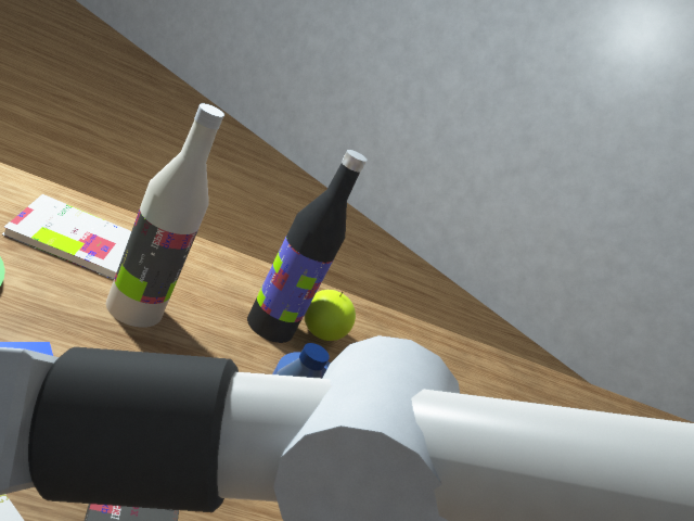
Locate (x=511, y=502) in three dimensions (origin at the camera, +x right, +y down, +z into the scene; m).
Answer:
(0.061, 0.090, 0.245)

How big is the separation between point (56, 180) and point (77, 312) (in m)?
1.676

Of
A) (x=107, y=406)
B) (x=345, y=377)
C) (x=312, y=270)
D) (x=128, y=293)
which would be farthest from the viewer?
(x=312, y=270)

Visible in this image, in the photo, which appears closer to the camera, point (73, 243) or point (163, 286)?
point (163, 286)

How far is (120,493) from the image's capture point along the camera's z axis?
0.918ft

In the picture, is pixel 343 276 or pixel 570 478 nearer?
pixel 570 478

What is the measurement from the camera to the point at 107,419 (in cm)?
27.4

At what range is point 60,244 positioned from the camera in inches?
35.92

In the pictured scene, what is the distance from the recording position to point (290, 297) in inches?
36.90

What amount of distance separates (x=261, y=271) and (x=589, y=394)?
0.703m

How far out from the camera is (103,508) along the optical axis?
595mm

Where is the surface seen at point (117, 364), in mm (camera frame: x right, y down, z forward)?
(-102, 46, 292)

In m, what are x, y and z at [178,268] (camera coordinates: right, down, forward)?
(-0.217, 0.010, 0.843)

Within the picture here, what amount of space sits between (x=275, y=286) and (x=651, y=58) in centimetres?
229.4

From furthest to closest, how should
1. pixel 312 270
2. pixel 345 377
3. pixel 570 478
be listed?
pixel 312 270 > pixel 345 377 > pixel 570 478

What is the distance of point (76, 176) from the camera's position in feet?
7.907

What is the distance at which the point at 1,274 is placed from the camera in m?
0.807

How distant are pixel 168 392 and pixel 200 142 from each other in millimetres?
534

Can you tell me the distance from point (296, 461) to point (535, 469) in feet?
0.315

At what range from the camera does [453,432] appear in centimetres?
26.5

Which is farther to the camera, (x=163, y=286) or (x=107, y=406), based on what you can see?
(x=163, y=286)

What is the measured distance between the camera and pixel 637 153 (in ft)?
8.844

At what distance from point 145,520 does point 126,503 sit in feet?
1.170
